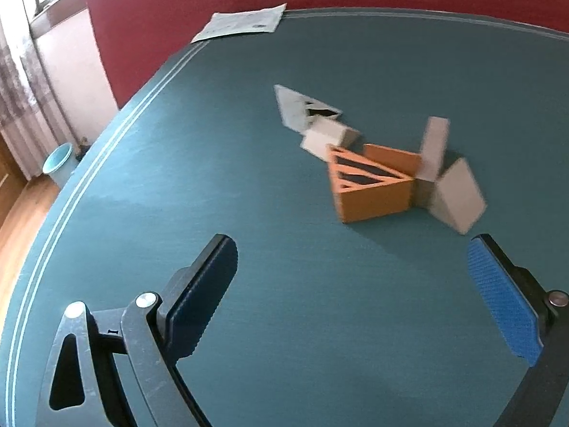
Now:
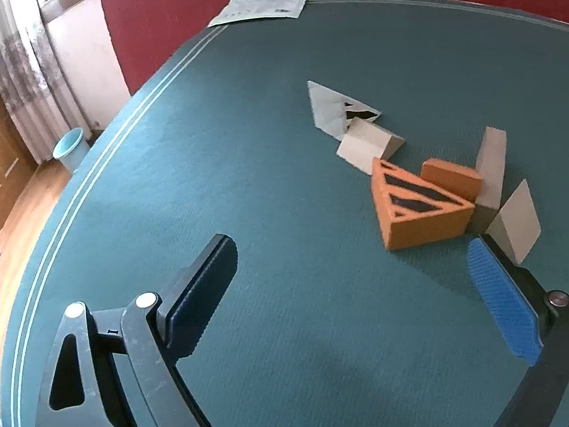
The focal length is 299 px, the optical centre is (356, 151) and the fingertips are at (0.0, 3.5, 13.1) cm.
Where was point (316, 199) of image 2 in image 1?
[282, 186]
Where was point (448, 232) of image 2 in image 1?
[394, 206]
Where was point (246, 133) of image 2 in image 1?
[223, 134]
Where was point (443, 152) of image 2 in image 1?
[394, 141]
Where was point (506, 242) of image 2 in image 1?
[445, 212]
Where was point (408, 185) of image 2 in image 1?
[355, 164]
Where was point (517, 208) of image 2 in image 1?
[456, 183]
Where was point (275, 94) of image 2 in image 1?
[249, 99]
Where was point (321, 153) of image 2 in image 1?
[287, 146]
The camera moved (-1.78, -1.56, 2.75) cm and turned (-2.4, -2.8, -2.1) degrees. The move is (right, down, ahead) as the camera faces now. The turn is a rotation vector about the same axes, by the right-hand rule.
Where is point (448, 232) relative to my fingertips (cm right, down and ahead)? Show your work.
In image 1: (394, 206)
Lens distortion: too large to triangulate
Depth by eye ~ 14.2 cm
Right of the camera ~ 4.6 cm
Down from the camera ~ 4.1 cm
Offset = (right, down, depth) - fingertips = (4.6, 4.1, 14.2) - (0.0, 3.5, 13.1) = (4.6, 0.6, 1.1) cm
Between the fingers? maybe
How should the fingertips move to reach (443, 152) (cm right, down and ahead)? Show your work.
In image 1: (394, 141)
Lens distortion: too large to triangulate
Depth by eye ~ 19.4 cm
Right of the camera ~ 5.8 cm
Down from the camera ~ 0.1 cm
Offset = (right, down, depth) - fingertips = (5.8, 0.1, 19.4) - (0.0, 3.5, 13.1) = (5.8, -3.4, 6.3) cm
Between the fingers? no
